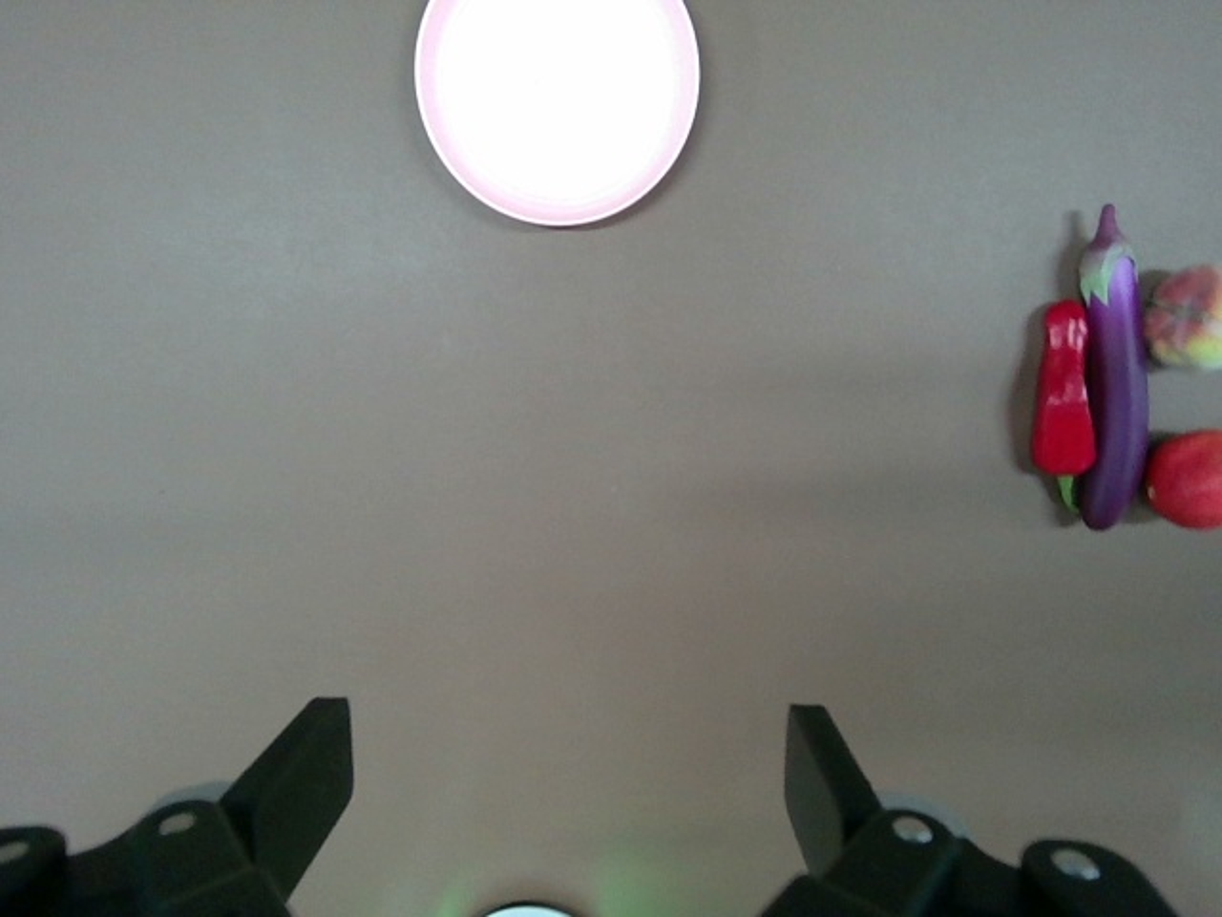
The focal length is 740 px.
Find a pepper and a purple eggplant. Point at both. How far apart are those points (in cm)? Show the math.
Pepper: pixel (1062, 434), depth ≈ 57.2 cm
Purple eggplant: pixel (1117, 390), depth ≈ 56.3 cm
Offset across the image ≈ 5.0 cm
Depth offset = 57.2 - 56.3 = 0.9 cm
Total distance = sqrt(offset across the image^2 + depth offset^2) = sqrt(5.0^2 + 0.9^2) = 5.1 cm
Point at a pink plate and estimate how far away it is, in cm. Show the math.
Location: (558, 104)
Edge pixels: (421, 112), (694, 112)
Apparent span = 694 - 421 = 273 px
True span ≈ 19.3 cm
Distance = focal length * true span / apparent span = 740 * 19.3 / 273 = 52.3 cm
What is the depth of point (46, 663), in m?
0.629
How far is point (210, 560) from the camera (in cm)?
61.1
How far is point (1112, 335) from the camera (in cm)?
55.3
